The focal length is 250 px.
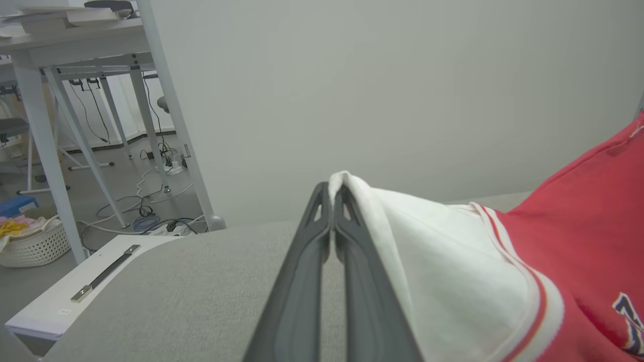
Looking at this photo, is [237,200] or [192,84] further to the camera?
[237,200]

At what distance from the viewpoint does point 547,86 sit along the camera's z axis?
57.5cm

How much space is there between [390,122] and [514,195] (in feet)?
0.976

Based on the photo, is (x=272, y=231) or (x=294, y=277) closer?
(x=294, y=277)

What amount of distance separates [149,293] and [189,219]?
37.28 inches

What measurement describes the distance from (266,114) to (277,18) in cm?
20.2

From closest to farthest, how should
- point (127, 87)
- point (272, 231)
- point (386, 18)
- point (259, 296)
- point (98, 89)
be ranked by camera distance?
1. point (259, 296)
2. point (272, 231)
3. point (386, 18)
4. point (98, 89)
5. point (127, 87)

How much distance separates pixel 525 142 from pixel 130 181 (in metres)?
2.198

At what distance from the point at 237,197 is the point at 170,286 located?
36.9 cm

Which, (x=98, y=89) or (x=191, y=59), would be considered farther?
(x=98, y=89)

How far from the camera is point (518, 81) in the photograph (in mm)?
569

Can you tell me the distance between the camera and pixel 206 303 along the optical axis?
28.5 centimetres

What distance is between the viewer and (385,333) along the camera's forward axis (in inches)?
2.10

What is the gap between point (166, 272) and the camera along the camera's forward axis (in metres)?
0.351

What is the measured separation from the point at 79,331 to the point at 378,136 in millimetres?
622

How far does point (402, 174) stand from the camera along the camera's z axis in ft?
2.170

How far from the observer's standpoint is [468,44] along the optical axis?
53.3 cm

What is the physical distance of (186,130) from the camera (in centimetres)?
59.6

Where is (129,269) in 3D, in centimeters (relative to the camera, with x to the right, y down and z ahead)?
(-31.3, 15.7, 38.3)

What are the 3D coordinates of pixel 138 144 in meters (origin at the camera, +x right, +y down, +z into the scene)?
(-1.932, -0.289, 2.510)

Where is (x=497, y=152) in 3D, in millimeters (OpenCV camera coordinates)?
(464, -53, 643)

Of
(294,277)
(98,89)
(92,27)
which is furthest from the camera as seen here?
(98,89)

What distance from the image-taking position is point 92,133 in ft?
7.055
